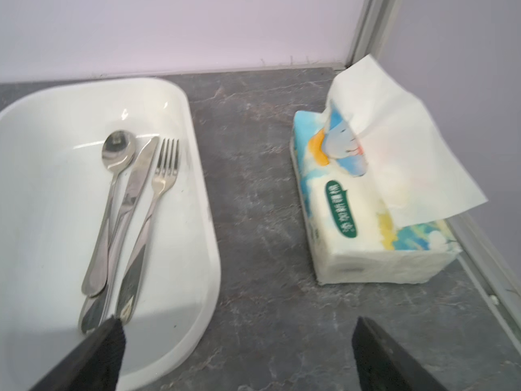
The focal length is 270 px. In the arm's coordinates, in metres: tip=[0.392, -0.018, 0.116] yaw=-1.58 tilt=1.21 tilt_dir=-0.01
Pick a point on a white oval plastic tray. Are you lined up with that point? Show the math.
White oval plastic tray: at (211, 247)
Where the gripper would land if it went straight down: (236, 385)
Error right in the picture ≈ -0.015 m
Error up in the picture ≈ 0.055 m
Picture right, in the arm's axes = (cos(yaw), sin(yaw)) = (cos(-1.58), sin(-1.58)) = (-0.009, -1.000)
Picture up, in the arm's axes = (-sin(yaw), cos(yaw)) = (1.000, -0.009)
Move = error right × picture right + error up × picture up = -0.015 × (-0.009, -1.000) + 0.055 × (1.000, -0.009) = (0.055, 0.015) m
Goal = tip + move = (0.392, -0.018) + (0.055, 0.015) = (0.447, -0.003) m
Length of the move = √(0.055² + 0.015²) = 0.057 m
Lined up (within 0.02 m)? 0.057 ≥ 0.02, so no
